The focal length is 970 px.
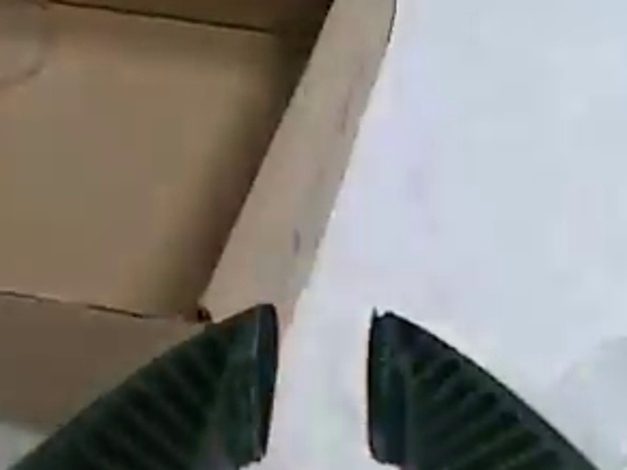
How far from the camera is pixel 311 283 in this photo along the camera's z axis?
0.253 meters

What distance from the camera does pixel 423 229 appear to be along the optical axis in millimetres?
264

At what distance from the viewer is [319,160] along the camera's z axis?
23.8 cm

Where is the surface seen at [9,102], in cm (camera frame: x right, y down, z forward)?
(-9.4, -4.1, 30.2)

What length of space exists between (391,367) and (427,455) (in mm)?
21

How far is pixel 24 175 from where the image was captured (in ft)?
0.923

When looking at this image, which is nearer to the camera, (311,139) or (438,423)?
(438,423)

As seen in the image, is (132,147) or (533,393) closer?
(533,393)

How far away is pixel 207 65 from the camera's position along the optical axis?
0.310 meters

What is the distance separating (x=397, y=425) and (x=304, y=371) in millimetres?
115

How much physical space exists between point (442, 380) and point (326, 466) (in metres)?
0.103

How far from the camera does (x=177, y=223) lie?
267 mm

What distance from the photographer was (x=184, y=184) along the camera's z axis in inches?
10.87

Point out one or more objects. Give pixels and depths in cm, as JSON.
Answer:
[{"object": "cardboard box", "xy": [67, 162], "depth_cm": 28.4}]

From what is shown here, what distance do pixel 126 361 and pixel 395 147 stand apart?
12.4 cm

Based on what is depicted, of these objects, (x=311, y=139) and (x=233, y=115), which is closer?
(x=311, y=139)

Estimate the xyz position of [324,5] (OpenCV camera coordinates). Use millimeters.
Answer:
(3, -72, 300)

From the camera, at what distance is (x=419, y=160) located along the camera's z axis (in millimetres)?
283
